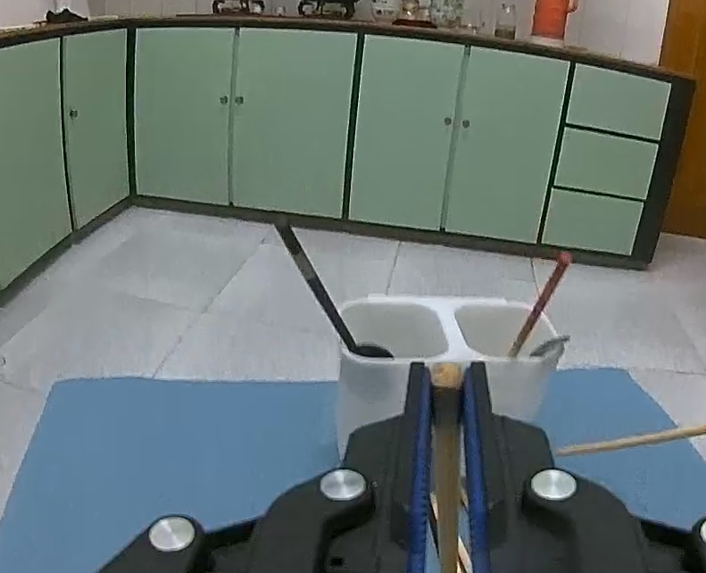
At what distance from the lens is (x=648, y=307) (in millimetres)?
1685

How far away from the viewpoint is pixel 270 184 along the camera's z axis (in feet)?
6.770

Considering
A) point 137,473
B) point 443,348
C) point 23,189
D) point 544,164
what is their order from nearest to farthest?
point 443,348
point 137,473
point 23,189
point 544,164

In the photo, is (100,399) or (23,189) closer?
(100,399)

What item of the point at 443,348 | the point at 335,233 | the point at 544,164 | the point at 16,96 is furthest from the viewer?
the point at 335,233

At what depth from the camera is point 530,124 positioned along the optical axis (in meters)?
1.760

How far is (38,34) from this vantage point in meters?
1.372

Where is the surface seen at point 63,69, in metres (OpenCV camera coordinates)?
(-0.999, -0.688, 1.552)

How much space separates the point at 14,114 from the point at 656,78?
2.094 metres

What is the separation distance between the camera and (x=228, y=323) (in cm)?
149.0

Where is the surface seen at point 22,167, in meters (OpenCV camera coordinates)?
(-1.046, -0.340, 1.459)

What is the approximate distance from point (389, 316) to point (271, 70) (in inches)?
66.79

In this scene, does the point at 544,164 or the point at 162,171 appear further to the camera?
the point at 162,171

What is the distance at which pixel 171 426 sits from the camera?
1.412 ft

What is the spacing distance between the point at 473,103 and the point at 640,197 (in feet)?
2.340

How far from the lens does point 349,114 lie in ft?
6.166

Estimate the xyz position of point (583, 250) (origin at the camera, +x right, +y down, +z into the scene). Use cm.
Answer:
(86.2, -13.1, 193.3)

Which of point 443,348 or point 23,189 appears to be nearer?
point 443,348

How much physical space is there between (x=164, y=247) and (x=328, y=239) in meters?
0.603

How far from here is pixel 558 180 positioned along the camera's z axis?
6.012ft

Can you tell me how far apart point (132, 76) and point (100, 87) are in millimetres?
202

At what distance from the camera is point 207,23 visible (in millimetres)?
1818

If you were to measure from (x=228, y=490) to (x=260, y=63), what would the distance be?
1.769m
